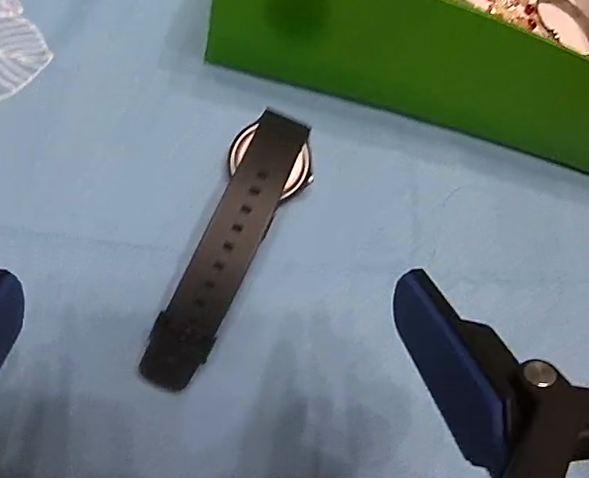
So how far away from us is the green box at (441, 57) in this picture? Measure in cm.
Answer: 18.5 centimetres from the camera.
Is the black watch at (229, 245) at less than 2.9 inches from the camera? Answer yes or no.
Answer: No.
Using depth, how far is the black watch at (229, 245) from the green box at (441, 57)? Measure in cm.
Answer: I'd say 11.7 centimetres.
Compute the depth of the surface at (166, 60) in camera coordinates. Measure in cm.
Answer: About 20.4 centimetres from the camera.
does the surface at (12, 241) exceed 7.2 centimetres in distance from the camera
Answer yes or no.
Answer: Yes.
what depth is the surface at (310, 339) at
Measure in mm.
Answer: 179 millimetres.
